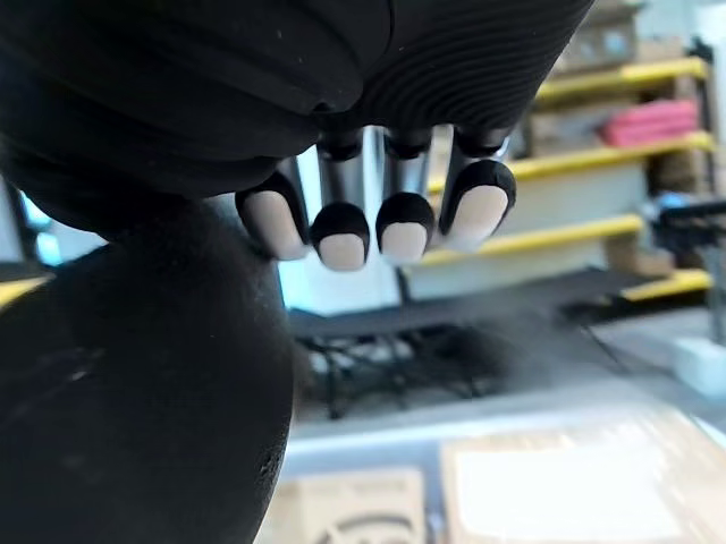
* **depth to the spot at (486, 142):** 10.5 centimetres.
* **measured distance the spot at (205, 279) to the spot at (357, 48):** 6.2 centimetres.
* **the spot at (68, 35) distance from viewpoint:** 5.0 centimetres.
